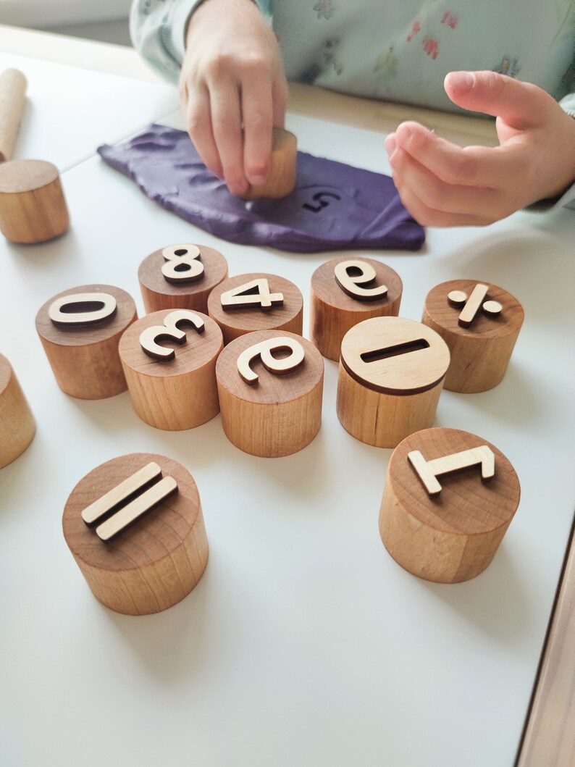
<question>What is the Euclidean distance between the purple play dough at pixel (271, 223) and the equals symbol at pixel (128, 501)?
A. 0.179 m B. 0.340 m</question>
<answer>A</answer>
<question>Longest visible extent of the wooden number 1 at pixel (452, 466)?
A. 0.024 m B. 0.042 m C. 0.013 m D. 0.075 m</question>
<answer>A</answer>
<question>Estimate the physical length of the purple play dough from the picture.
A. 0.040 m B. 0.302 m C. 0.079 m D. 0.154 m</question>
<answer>D</answer>
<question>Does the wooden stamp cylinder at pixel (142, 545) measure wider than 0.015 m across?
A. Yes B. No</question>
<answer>A</answer>
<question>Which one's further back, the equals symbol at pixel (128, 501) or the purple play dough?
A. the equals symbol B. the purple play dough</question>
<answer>B</answer>
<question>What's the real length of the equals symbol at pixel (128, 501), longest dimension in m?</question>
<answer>0.028 m</answer>
